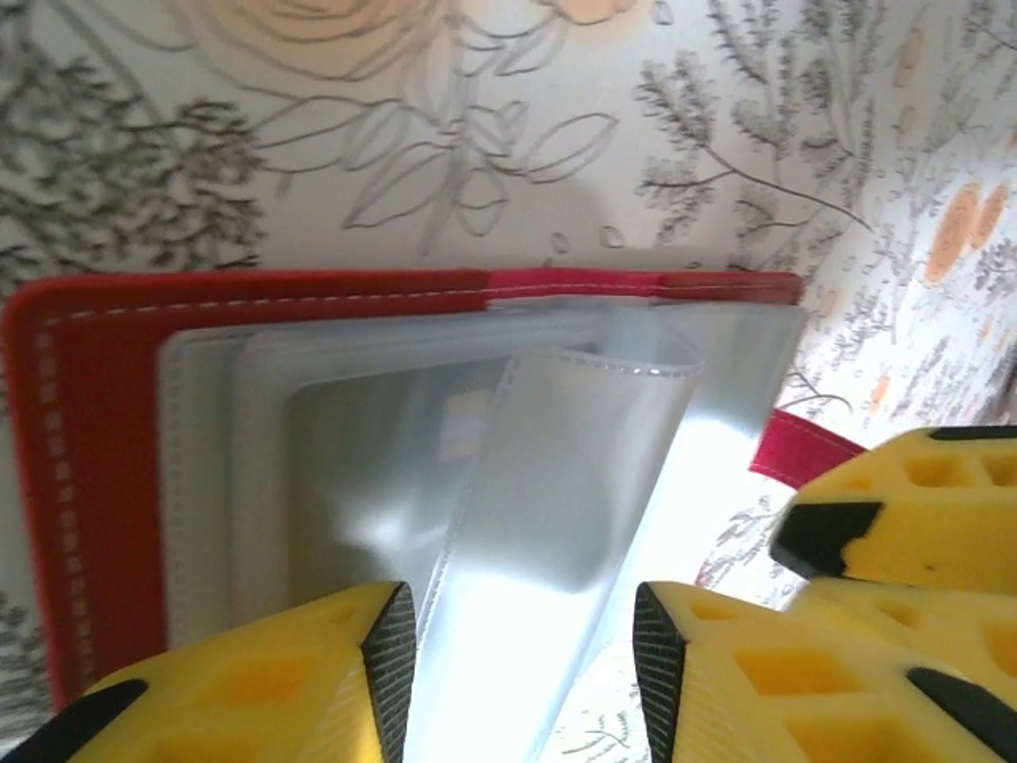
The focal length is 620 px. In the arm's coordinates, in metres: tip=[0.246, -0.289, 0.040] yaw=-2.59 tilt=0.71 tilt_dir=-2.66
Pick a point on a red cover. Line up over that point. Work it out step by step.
Red cover: at (83, 337)
Going straight down, the gripper lands at: (460, 549)
Gap right in the picture ≈ -0.040 m
Gap up in the picture ≈ 0.049 m
Picture right, in the arm's axes = (cos(yaw), sin(yaw)) = (cos(-2.59), sin(-2.59)) = (-0.852, -0.524)
Picture up, in the arm's axes = (-sin(yaw), cos(yaw)) = (0.524, -0.852)
Move = gap right × picture right + gap up × picture up = -0.040 × (-0.852, -0.524) + 0.049 × (0.524, -0.852) = (0.060, -0.021) m
New position = tip + move = (0.246, -0.289) + (0.060, -0.021) = (0.306, -0.310) m
Distance to move = √(0.060² + (-0.021)²) = 0.064 m
Lined up already (within 0.02 m)? 0.064 ≥ 0.02, so no
